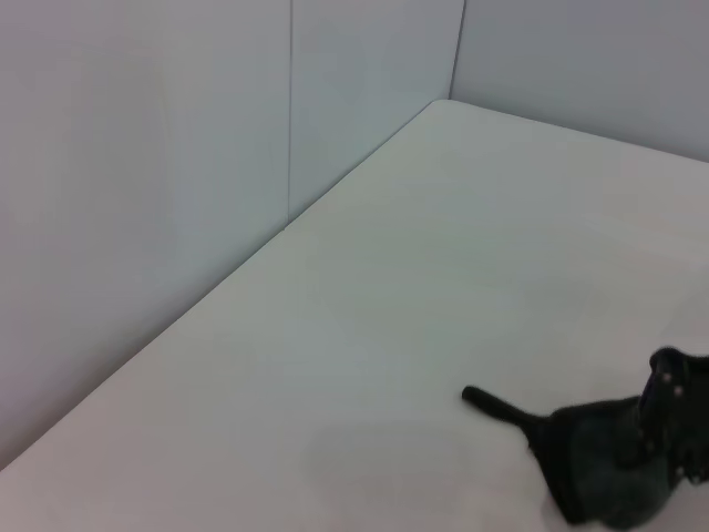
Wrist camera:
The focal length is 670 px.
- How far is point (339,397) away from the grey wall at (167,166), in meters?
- Roughly 0.192 metres in a straight line.
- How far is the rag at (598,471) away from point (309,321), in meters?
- Roughly 0.229 metres in a straight line.
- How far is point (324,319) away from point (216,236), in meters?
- Roughly 0.107 metres in a straight line.
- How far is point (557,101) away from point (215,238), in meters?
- Roughly 0.513 metres in a straight line.
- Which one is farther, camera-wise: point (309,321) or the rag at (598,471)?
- point (309,321)
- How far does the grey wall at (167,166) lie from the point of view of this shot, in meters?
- I'd estimate 0.446 metres.
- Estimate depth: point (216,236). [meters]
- Point (216,236) sits about 0.529 metres away.
